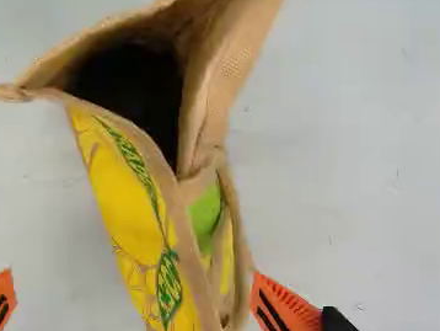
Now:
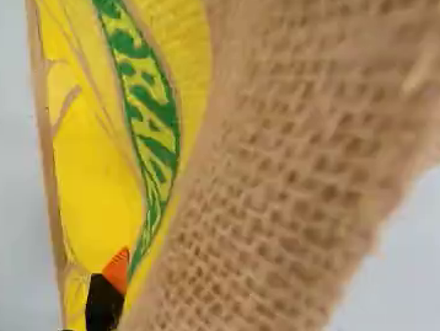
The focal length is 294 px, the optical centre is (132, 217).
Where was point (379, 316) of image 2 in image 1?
[395, 287]
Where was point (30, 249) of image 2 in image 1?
[48, 292]
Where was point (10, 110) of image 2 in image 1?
[5, 176]
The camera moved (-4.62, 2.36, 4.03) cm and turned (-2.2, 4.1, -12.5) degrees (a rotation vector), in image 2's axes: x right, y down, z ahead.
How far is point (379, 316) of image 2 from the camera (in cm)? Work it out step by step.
Match in image 1: (395, 287)
Lens distortion: too large to triangulate
Estimated depth ≈ 54.8 cm
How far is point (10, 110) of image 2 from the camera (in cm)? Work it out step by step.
Match in image 1: (5, 176)
Lens distortion: small
With the camera's turn undone = (5, 176) rotated by (2.2, -4.1, 12.5) degrees = (-8, 133)
Disparity in y = 133 - 110 = 23 px
Pixels from centre = 133 - 217 = -84 px
Depth = (focal length · move down - pixels from centre · move ahead) / disparity = (294 · 2.36 - (-84) · 4.03) / 23 = (693.84 - (-338.52)) / 23 = 1032.36 / 23 = 44.9 cm
